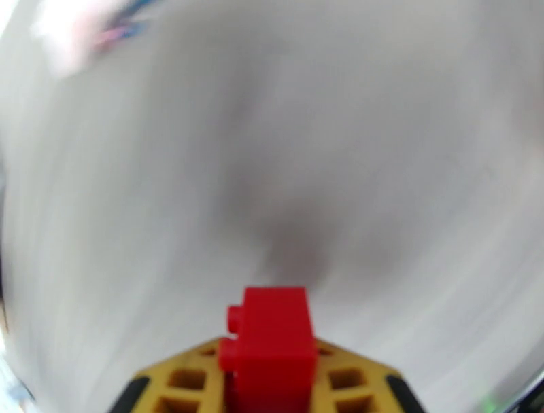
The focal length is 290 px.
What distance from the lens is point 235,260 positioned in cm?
12.5

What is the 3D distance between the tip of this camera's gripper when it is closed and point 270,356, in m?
0.04

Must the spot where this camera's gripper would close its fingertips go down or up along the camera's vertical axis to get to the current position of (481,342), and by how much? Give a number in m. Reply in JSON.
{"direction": "down", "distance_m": 0.020}

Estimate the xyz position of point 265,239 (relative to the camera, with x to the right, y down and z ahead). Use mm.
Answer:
(-2, 13, 120)

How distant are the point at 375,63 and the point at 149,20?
0.392 ft

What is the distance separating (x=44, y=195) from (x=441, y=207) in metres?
0.25

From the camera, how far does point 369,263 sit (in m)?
0.11

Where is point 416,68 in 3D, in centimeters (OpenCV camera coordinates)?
(5.9, -5.6, 9.1)

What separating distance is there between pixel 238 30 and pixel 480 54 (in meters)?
0.11

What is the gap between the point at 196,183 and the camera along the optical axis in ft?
0.41

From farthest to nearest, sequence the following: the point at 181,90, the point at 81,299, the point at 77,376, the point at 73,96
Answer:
the point at 77,376, the point at 81,299, the point at 73,96, the point at 181,90

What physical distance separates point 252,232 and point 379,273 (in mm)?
56

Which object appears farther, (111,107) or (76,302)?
(76,302)

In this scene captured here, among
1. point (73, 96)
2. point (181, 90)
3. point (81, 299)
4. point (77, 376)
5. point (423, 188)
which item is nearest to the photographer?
point (423, 188)

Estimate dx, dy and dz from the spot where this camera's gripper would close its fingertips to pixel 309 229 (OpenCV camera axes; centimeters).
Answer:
(1.4, -4.1, 2.4)

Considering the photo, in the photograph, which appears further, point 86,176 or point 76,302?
point 76,302

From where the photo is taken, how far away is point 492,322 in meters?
0.10

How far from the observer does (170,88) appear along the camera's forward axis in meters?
0.12

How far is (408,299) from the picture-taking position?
0.11m

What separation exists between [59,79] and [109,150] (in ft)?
0.30

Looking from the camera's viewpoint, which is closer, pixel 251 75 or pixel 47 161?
pixel 251 75

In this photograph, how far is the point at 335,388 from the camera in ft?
0.23

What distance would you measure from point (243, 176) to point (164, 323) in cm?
9.7

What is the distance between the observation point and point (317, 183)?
11.0 cm

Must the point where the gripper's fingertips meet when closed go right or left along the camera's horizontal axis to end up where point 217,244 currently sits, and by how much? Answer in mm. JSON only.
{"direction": "left", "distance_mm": 26}

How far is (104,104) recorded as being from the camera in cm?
13.3

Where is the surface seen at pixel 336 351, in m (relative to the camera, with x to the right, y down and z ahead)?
(0.021, 0.043, 0.076)
